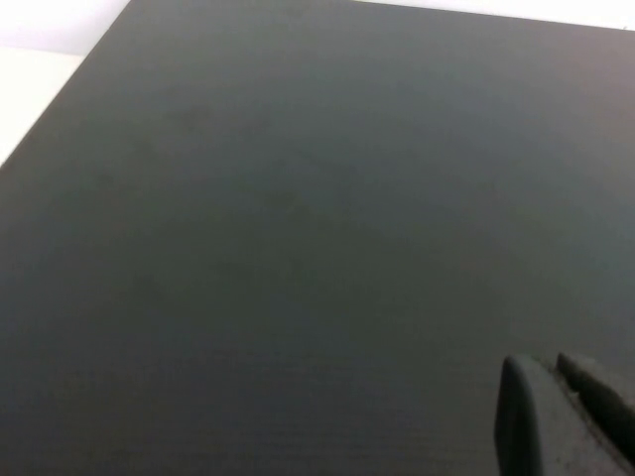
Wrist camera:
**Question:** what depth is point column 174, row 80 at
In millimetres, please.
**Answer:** Approximately 394 millimetres.

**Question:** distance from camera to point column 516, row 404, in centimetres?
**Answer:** Approximately 9.5 centimetres.

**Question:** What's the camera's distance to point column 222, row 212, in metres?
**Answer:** Approximately 0.294 metres.

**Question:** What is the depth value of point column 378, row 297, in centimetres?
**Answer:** Approximately 25.9 centimetres.

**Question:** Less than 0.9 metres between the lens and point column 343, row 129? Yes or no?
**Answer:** Yes.

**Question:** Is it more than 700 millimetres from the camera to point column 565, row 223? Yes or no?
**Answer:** No.

